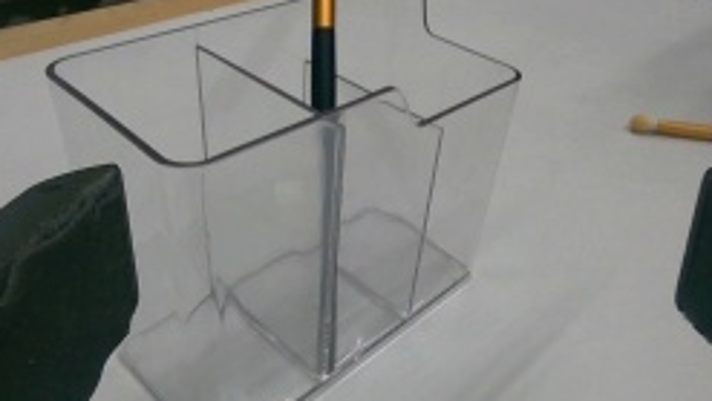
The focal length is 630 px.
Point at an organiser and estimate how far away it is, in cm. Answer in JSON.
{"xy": [306, 212], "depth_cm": 15.0}
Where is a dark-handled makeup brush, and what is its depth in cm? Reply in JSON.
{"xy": [644, 125], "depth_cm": 35.6}
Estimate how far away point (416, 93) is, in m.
0.231
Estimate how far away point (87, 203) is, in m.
0.080
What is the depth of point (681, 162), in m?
0.338
